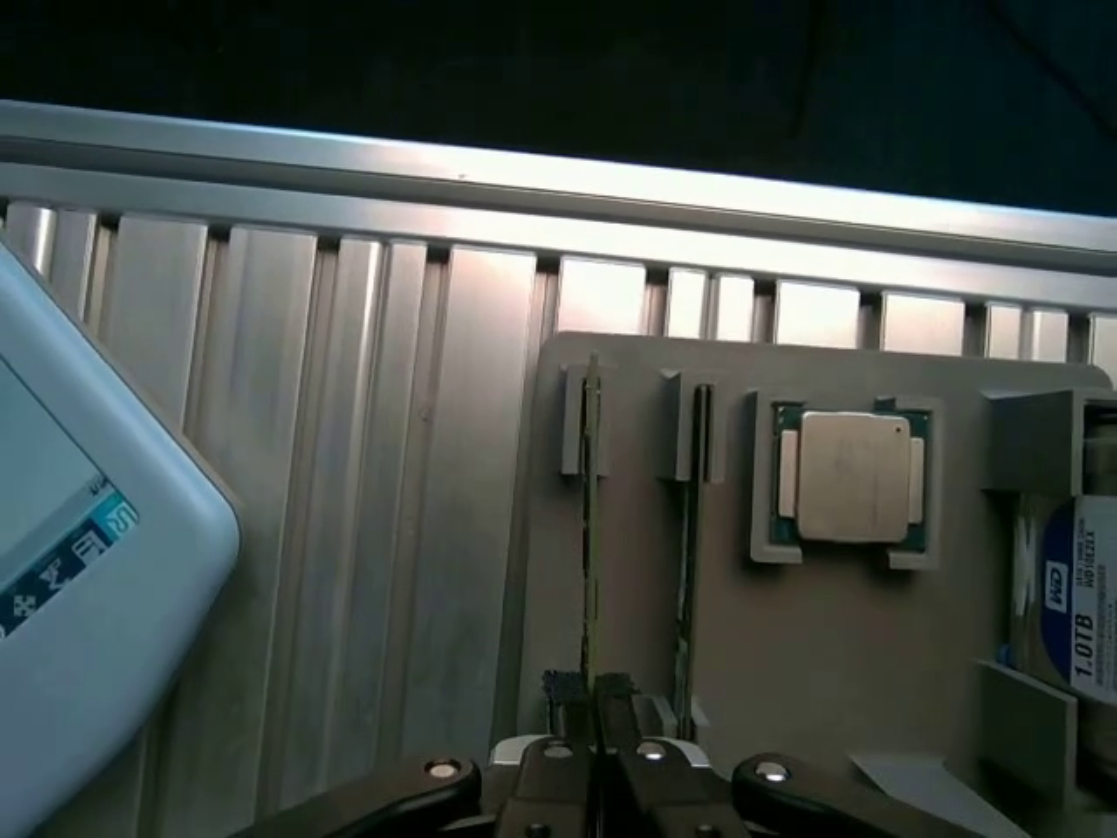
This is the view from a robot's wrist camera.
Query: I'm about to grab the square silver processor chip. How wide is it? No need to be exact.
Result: About 4 cm, judging by the image.
